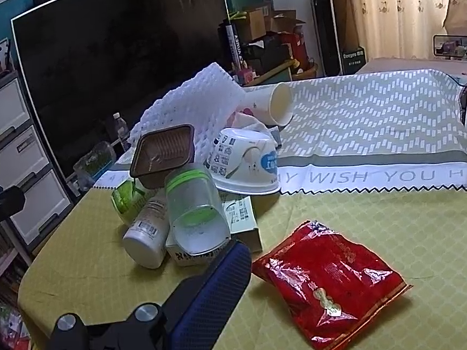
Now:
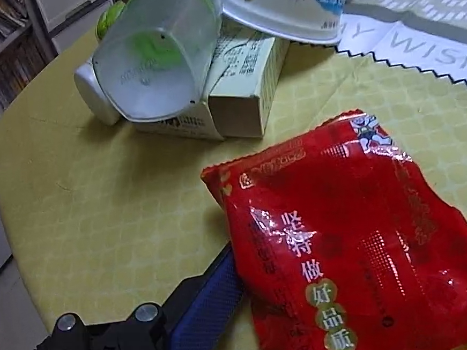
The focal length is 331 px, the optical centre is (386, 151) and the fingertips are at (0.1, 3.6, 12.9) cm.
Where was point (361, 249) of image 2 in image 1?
[328, 271]
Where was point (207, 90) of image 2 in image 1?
[230, 231]
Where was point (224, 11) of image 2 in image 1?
[217, 187]
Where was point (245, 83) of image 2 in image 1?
[247, 223]
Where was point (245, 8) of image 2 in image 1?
[227, 182]
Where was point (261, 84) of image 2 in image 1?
[256, 222]
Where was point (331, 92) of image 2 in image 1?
[288, 218]
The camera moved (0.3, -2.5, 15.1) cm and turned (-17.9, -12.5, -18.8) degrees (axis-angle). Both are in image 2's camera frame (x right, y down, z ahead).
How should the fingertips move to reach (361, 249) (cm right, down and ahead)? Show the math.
Same point in image 1: (328, 271)
Lens distortion: too large to triangulate
Depth: about 9.5 cm
Right of the camera = (x - centre x) * depth / focal length = (361 - 386) * 9.5 / 331 = -0.7 cm
Down from the camera = (y - centre y) * depth / focal length = (249 - 151) * 9.5 / 331 = 2.8 cm
From the fingertips = (right, down, depth) - fingertips = (-0.7, 2.8, 9.5) - (0.1, 3.6, 12.9) = (-0.8, -0.8, -3.4) cm
Would the fingertips close on that exact spot? maybe
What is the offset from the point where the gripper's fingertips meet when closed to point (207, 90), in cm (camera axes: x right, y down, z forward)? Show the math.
Same point in image 1: (230, 231)
Lens distortion: too large to triangulate
Depth: about 13.7 cm
Right of the camera: about -8.4 cm
Down from the camera: about -2.9 cm
From the fingertips = (right, down, depth) - fingertips = (-8.4, -2.9, 13.7) - (0.1, 3.6, 12.9) = (-8.5, -6.5, 0.8) cm
Would the fingertips close on that exact spot? no
